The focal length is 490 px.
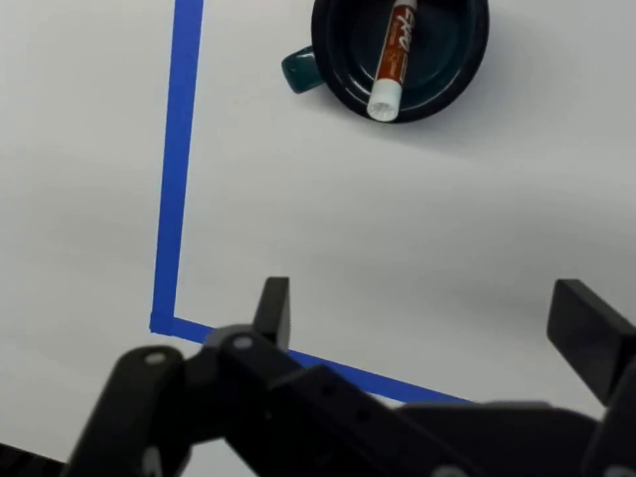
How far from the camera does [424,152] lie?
1.283ft

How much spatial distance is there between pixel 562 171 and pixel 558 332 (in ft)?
0.859

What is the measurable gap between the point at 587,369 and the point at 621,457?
71 millimetres

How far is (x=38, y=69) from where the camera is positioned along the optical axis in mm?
434

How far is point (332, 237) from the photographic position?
0.435 metres

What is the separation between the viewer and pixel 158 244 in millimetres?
476

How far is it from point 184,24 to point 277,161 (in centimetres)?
13.1

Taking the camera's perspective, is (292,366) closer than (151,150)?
Yes

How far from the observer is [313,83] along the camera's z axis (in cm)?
32.3

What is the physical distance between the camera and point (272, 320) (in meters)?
0.128

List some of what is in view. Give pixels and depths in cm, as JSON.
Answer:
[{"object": "marker", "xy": [395, 55], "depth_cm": 29.1}]

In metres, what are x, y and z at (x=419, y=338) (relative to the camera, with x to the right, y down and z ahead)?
(0.095, 0.094, 0.454)

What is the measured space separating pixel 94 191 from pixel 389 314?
303mm

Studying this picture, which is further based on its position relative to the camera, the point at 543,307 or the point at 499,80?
the point at 543,307

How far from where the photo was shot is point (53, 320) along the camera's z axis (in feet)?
1.775

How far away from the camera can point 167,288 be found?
0.493 meters

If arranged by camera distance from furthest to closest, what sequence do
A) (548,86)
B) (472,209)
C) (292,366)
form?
(472,209)
(548,86)
(292,366)

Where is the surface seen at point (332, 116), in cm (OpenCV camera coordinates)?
(1.2, -10.0, 39.6)
